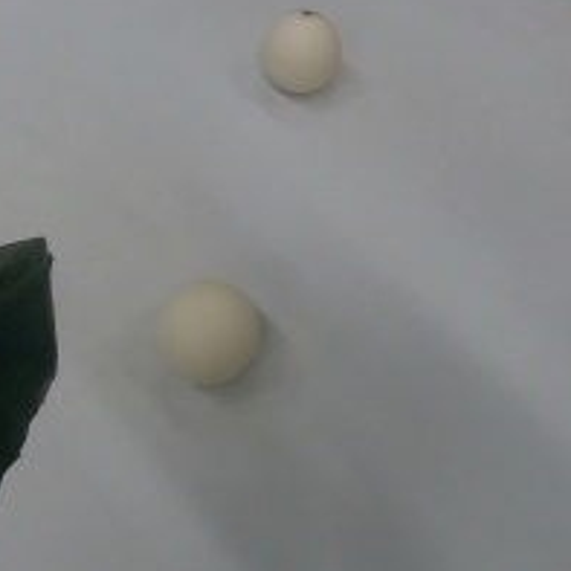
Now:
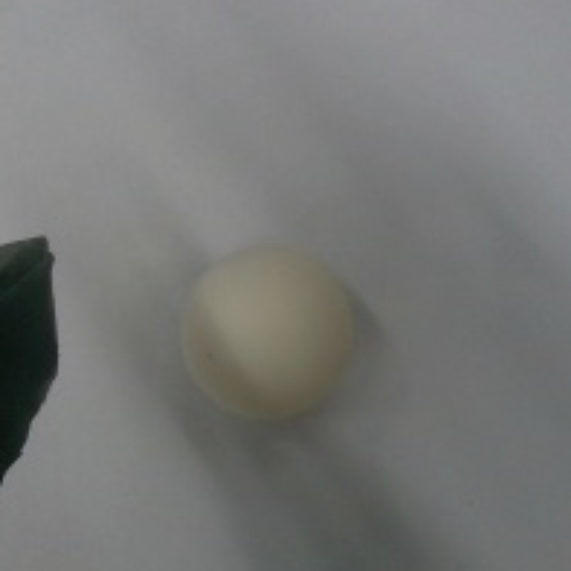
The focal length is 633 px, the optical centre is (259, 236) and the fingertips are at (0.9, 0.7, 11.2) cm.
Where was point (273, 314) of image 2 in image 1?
[218, 319]
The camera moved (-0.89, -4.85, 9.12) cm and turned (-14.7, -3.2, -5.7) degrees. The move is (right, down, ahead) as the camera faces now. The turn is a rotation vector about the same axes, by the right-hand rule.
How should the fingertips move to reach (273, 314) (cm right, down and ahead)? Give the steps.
Same point in image 1: (218, 319)
Lens distortion: small
With the camera's turn undone = (218, 319) rotated by (14.7, 3.2, 5.7) degrees = (254, 153)
Parallax in y = 153 - 314 = -161 px
Pixels from centre = 153 - 236 = -83 px
Depth = (focal length × move down - pixels from centre × move ahead) / parallax = (633 × (-4.85) - (-83) × 9.12) / (-161) = (-3070.05 - (-756.96)) / (-161) = -2313.09 / (-161) = 14.4 cm
Right of the camera = (x - centre x) × depth / focal length = (273 - 259) × 14.4 / 633 = 0.3 cm
Down from the camera = (y - centre y) × depth / focal length = (314 - 236) × 14.4 / 633 = 1.8 cm
Offset = (right, down, depth) - fingertips = (0.3, 1.8, 14.4) - (0.9, 0.7, 11.2) = (-0.6, 1.1, 3.2) cm
Is that point where the fingertips would close? no
